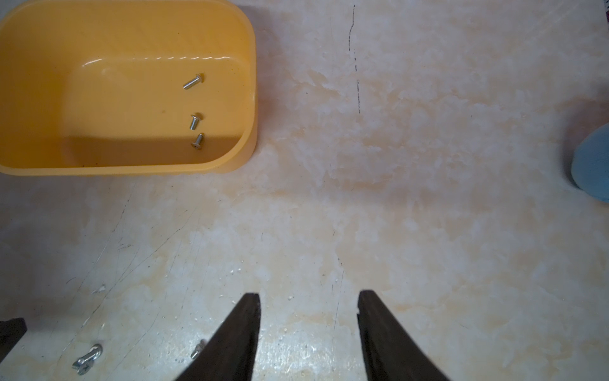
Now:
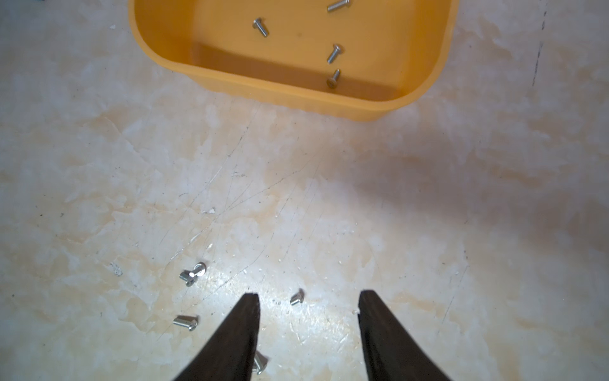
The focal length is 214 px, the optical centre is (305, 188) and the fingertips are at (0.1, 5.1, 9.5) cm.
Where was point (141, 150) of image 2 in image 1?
[21, 248]
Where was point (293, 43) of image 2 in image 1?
[159, 119]
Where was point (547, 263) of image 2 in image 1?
[405, 249]
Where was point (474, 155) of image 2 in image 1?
[328, 176]
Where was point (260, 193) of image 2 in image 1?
[148, 258]
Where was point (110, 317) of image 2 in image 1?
out of view
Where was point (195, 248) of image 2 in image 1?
[88, 331]
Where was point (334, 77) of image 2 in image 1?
[197, 141]
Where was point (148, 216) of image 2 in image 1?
[33, 312]
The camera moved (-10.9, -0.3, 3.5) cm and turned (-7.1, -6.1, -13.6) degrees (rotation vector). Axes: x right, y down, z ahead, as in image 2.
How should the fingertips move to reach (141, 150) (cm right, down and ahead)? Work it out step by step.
In image 1: (21, 248)
Lens distortion: small
With the camera's turn undone = (21, 248) rotated by (7.1, 6.1, 13.6) degrees = (76, 158)
Shift in x = 76 - 141 = -65 px
Pixels from centre = 76 - 305 = -229 px
Depth = (focal length * move right - pixels from centre * move ahead) / shift = (214 * (-10.9) - (-229) * 3.5) / (-65) = (-2332.6 - (-801.5)) / (-65) = -1531.1 / (-65) = 23.6 cm
Right of the camera ~ -18.2 cm
Down from the camera ~ -3.8 cm
Offset = (right, down, depth) - fingertips = (-18.2, -3.8, 23.6) - (0.1, 5.1, 9.5) = (-18.3, -8.9, 14.1) cm
Between the fingers? no
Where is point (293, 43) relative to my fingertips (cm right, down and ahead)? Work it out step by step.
In image 1: (159, 119)
Lens distortion: small
With the camera's turn undone = (159, 119) rotated by (7.1, 6.1, 13.6) degrees = (206, 63)
Shift in x = 206 - 293 = -87 px
Pixels from centre = 206 - 305 = -99 px
Depth = (focal length * move right - pixels from centre * move ahead) / shift = (214 * (-10.9) - (-99) * 3.5) / (-87) = (-2332.6 - (-346.5)) / (-87) = -1986.1 / (-87) = 22.8 cm
Right of the camera ~ -1.3 cm
Down from the camera ~ -14.3 cm
Offset = (right, down, depth) - fingertips = (-1.3, -14.3, 22.8) - (0.1, 5.1, 9.5) = (-1.4, -19.4, 13.3) cm
Between the fingers? no
